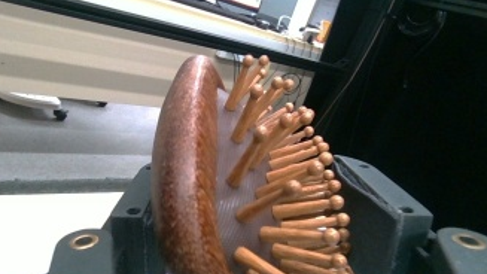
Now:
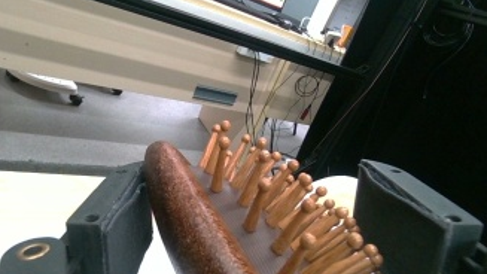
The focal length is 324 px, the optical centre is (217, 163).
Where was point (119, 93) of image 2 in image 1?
[104, 104]
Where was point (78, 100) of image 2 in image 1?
[62, 115]
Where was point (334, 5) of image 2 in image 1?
[315, 1]
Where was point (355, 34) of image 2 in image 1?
[331, 29]
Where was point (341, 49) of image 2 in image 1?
[321, 45]
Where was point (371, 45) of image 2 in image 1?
[348, 39]
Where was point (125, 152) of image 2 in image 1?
[113, 164]
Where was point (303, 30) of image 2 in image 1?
[281, 29]
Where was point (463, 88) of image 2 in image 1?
[441, 75]
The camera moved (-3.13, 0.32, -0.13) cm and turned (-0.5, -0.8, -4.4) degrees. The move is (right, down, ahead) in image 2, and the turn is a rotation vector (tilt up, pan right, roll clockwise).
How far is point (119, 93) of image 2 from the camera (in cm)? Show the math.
In image 1: (104, 104)
Lens distortion: small
Without the rotation = (104, 104) rotated by (0.5, 0.8, 4.4) degrees = (114, 93)
Disparity in x = 114 − 119 = -5 px, too small to triangulate
Depth ≈ 195.7 cm
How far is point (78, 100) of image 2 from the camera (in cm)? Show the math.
In image 1: (62, 115)
Lens distortion: small
Without the rotation = (62, 115) rotated by (0.5, 0.8, 4.4) degrees = (72, 101)
Disparity in x = 72 − 78 = -6 px, too small to triangulate
Depth ≈ 165.2 cm
